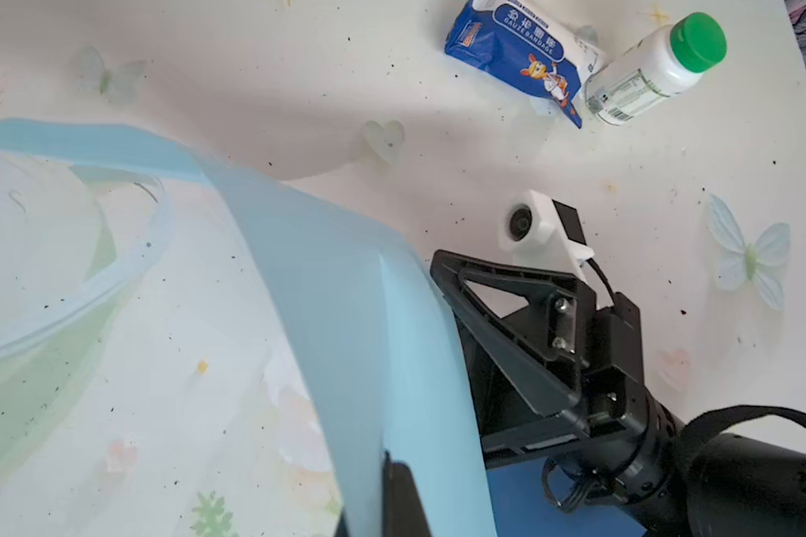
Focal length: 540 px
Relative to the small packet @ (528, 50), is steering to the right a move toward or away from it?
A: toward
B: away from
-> A
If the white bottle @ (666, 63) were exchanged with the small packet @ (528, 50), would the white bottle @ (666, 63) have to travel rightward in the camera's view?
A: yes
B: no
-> B
